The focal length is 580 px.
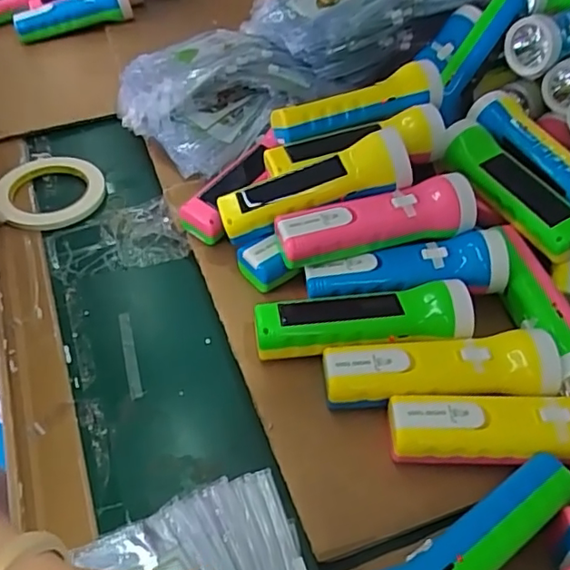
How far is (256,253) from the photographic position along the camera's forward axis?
48.1 centimetres

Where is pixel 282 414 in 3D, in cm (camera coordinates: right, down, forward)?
(-0.2, 9.5, 42.2)

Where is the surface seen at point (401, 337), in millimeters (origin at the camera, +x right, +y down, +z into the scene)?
(86, 39, 428)

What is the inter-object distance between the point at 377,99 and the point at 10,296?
374mm

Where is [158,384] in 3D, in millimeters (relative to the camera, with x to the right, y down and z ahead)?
(-100, 79, 458)

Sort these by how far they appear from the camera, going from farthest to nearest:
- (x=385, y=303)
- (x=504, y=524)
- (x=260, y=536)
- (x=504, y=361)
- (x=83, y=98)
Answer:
(x=83, y=98)
(x=385, y=303)
(x=504, y=361)
(x=260, y=536)
(x=504, y=524)

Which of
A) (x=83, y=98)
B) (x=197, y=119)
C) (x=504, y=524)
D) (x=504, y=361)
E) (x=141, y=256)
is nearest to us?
(x=504, y=524)

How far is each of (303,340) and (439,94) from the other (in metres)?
0.274

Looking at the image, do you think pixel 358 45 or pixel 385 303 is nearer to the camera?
pixel 385 303

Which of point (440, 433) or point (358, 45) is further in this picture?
point (358, 45)

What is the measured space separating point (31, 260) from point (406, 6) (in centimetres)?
45.4

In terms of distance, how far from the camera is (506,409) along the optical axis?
0.383 meters

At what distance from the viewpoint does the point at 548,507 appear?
0.339 m

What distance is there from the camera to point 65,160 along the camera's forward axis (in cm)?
63.0

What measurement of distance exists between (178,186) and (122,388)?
0.719 feet

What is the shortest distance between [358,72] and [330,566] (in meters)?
0.494

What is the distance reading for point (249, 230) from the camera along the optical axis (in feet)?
1.585

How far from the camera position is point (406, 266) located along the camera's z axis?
1.523 feet

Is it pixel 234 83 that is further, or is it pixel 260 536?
pixel 234 83

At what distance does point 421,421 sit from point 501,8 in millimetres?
422

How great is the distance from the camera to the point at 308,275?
470 millimetres

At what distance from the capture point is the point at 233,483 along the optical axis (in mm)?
388

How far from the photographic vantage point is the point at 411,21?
1.997ft
